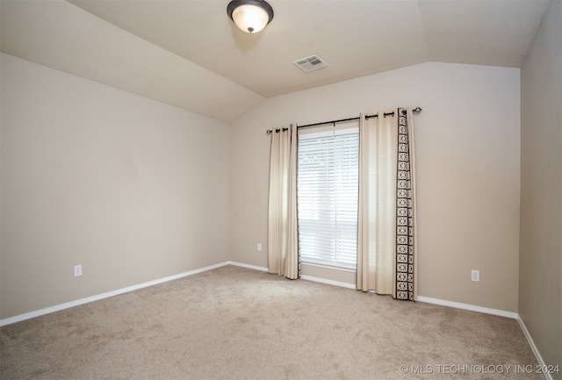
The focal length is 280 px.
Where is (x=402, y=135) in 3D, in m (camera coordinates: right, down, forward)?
(1.46, -0.65, 3.34)

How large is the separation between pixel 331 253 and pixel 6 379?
337cm

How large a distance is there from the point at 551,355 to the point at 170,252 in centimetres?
417

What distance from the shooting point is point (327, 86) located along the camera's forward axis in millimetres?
4043

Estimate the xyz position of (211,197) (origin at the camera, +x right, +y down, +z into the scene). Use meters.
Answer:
(-1.21, 0.12, 4.83)

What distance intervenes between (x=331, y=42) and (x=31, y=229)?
3.64m

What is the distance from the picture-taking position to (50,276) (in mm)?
2967

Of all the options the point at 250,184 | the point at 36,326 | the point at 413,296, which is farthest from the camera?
the point at 250,184

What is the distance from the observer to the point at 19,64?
2762 mm

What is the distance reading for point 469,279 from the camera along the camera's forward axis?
3068 millimetres

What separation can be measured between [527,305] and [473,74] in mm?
2383

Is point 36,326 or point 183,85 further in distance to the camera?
point 183,85

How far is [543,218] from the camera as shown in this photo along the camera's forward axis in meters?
2.08

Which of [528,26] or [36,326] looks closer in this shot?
[528,26]

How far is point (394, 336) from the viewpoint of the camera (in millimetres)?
2480

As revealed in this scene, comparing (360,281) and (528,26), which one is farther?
(360,281)

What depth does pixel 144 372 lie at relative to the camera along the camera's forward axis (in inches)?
78.0

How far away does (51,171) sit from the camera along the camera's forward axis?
2988mm

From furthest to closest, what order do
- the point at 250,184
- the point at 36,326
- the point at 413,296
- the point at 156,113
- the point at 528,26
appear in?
the point at 250,184 → the point at 156,113 → the point at 413,296 → the point at 36,326 → the point at 528,26

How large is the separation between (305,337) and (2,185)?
126 inches

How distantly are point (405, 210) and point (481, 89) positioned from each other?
1532 millimetres

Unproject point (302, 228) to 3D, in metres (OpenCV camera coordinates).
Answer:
(0.33, 0.60, 4.29)

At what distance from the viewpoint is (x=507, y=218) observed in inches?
114
